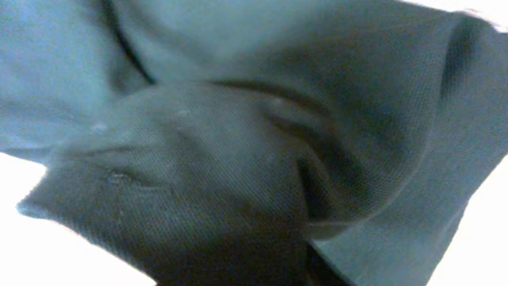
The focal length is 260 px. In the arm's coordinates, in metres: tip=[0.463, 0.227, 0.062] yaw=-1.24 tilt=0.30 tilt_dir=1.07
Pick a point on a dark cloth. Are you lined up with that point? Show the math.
Dark cloth: at (363, 143)
Going straight down, the gripper lands at: (269, 189)
Gap right in the picture ~ 0.042 m
Gap up in the picture ~ 0.030 m
Picture right, in the arm's axes = (cos(yaw), sin(yaw)) = (cos(-1.24), sin(-1.24)) = (0.325, -0.946)
Picture up, in the arm's axes = (-sin(yaw), cos(yaw)) = (0.946, 0.325)
Move = gap right * picture right + gap up * picture up = 0.042 * (0.325, -0.946) + 0.030 * (0.946, 0.325) = (0.042, -0.030) m
New position = tip + move = (0.463, 0.227) + (0.042, -0.030) = (0.505, 0.197) m
Length of the move = sqrt(0.042**2 + (-0.030)**2) = 0.052 m
Lined up (within 0.02 m)? 0.052 >= 0.02, so no
